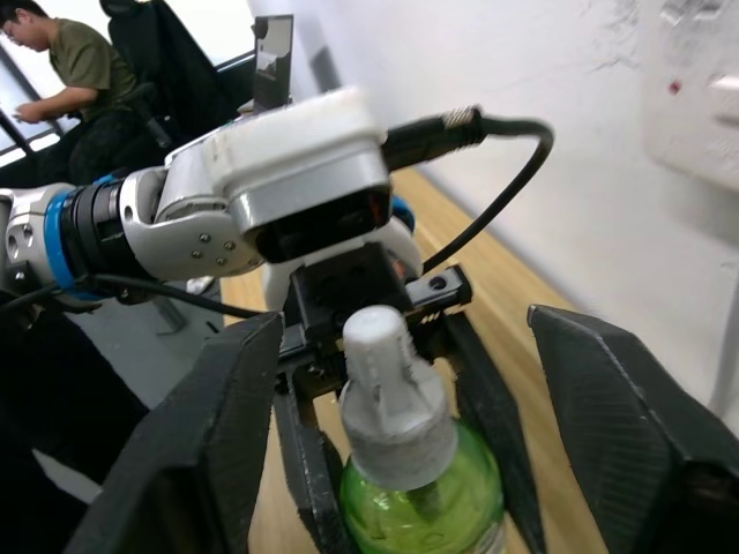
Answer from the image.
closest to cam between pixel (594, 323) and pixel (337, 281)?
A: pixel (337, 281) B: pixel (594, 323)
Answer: B
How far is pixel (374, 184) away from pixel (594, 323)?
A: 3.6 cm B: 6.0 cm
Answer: B
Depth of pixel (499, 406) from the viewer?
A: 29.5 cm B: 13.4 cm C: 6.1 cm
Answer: B
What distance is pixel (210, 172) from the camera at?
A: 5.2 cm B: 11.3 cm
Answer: B
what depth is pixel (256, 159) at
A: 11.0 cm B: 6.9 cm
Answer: A
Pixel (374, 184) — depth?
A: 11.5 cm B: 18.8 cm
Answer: A
